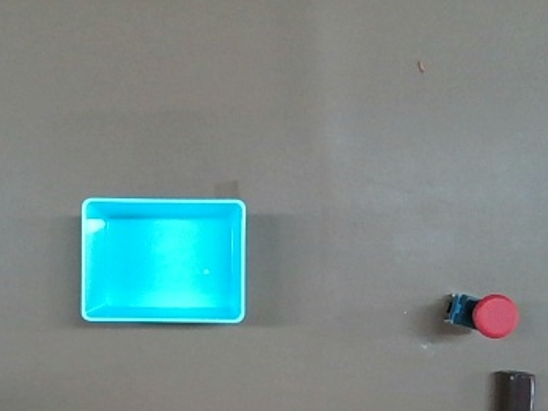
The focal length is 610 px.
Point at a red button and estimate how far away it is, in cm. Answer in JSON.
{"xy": [496, 315], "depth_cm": 53.7}
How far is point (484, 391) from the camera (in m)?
0.611
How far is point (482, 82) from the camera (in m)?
0.596
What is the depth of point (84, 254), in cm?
54.6
